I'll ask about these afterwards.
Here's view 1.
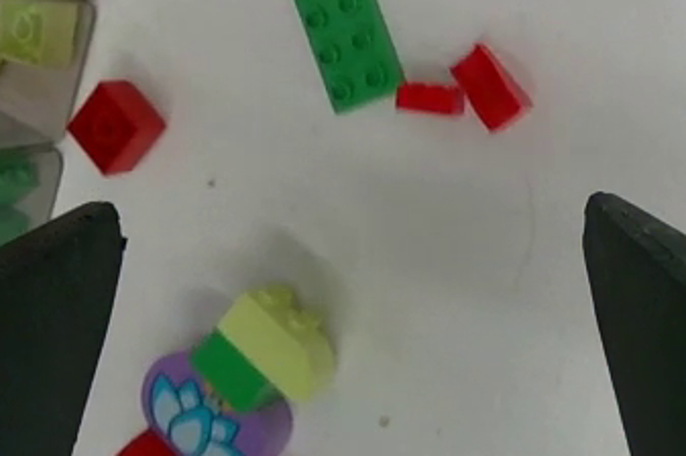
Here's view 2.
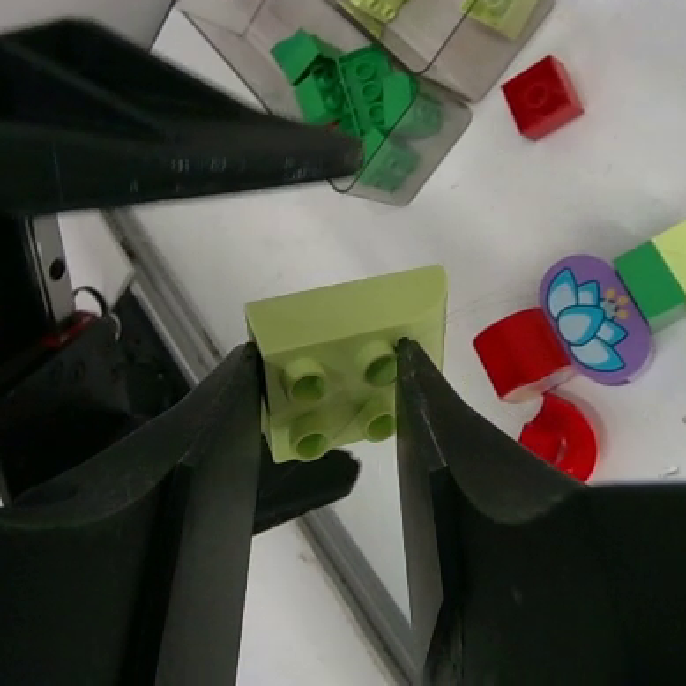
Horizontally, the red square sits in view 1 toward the left.
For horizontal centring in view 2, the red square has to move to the left.
